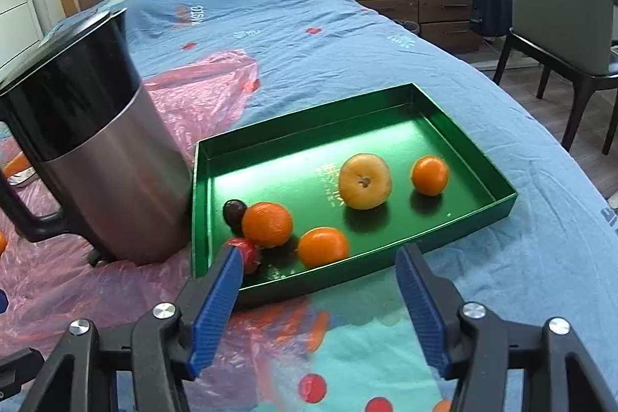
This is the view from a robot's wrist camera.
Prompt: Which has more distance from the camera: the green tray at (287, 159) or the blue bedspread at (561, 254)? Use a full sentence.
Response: Between the blue bedspread at (561, 254) and the green tray at (287, 159), the greater distance from the camera belongs to the green tray.

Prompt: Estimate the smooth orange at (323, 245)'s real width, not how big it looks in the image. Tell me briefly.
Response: The smooth orange at (323, 245) has a width of 4.2 cm.

